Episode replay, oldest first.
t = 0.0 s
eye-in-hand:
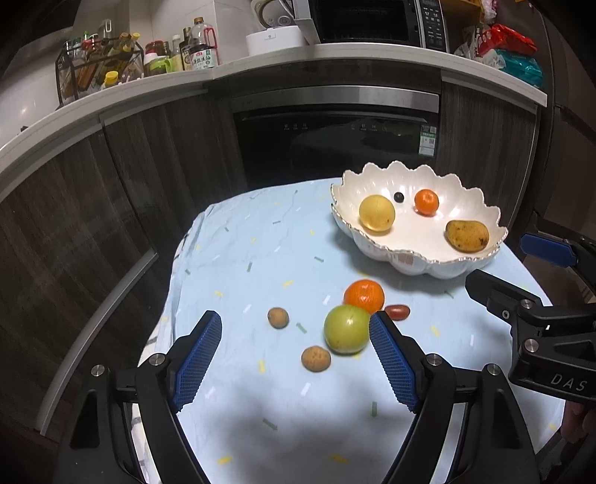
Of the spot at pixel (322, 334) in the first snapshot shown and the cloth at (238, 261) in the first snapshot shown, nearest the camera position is the spot at pixel (322, 334) in the first snapshot shown.
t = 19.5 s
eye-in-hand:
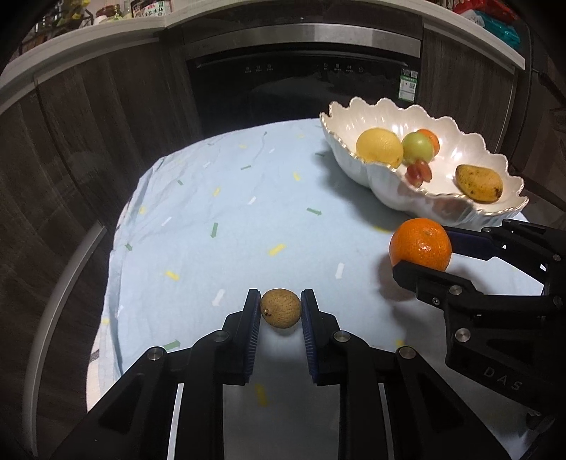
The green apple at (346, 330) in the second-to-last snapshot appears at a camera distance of 194 mm.
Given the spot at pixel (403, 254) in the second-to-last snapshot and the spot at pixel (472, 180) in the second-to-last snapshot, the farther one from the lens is the spot at pixel (472, 180) in the second-to-last snapshot.
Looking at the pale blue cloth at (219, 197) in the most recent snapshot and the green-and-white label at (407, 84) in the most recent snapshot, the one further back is the green-and-white label.
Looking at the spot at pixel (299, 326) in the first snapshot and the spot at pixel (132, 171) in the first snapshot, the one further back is the spot at pixel (132, 171) in the first snapshot.
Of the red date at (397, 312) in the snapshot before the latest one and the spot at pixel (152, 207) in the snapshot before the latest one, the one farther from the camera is the spot at pixel (152, 207) in the snapshot before the latest one.
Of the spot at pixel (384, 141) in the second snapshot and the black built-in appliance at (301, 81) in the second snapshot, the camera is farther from the black built-in appliance at (301, 81) in the second snapshot.
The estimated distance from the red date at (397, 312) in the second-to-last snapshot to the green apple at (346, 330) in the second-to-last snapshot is 76 mm.
